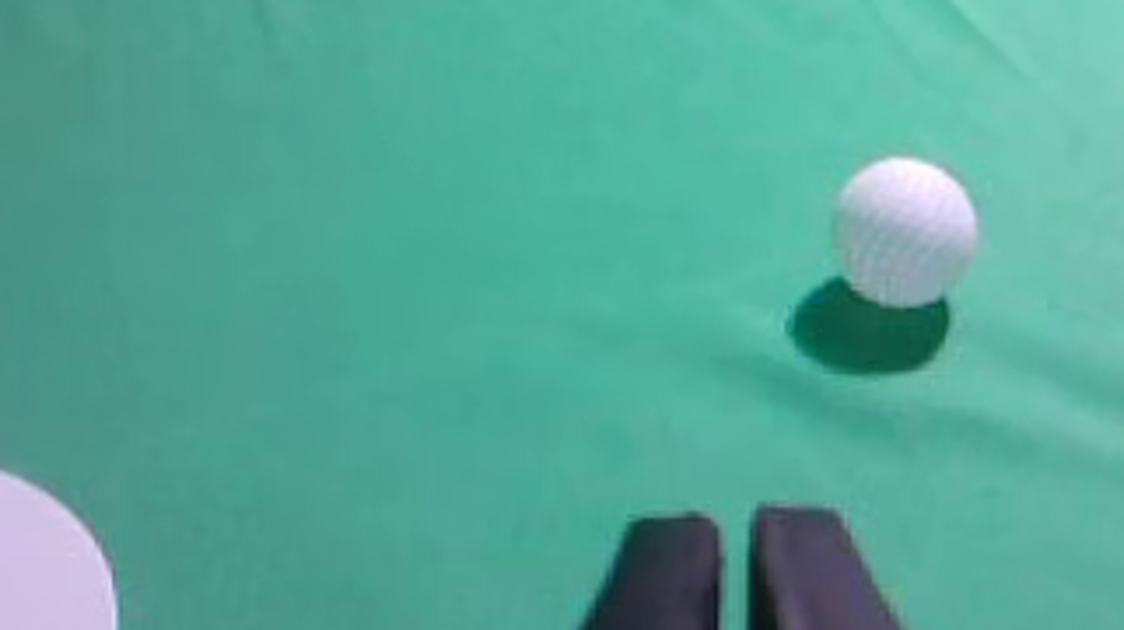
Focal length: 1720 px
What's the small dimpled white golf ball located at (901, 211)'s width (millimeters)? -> 36 millimeters
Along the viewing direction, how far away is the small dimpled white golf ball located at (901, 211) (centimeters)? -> 44.9 centimeters
